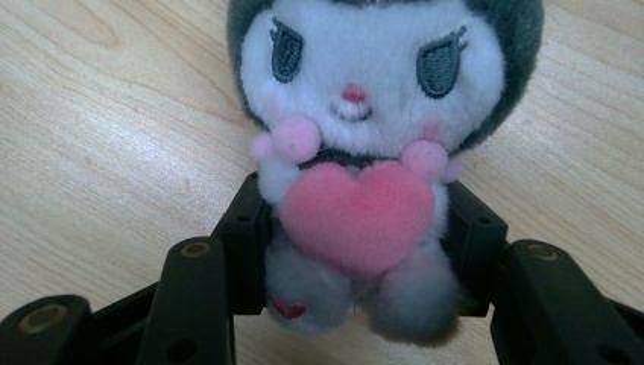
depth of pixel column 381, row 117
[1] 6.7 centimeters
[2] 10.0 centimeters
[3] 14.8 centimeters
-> [1] 6.7 centimeters
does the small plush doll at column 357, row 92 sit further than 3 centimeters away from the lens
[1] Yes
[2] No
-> [1] Yes
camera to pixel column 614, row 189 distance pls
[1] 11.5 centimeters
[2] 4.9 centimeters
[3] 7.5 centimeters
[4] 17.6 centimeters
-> [1] 11.5 centimeters
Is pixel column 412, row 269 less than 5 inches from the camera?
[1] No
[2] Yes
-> [2] Yes
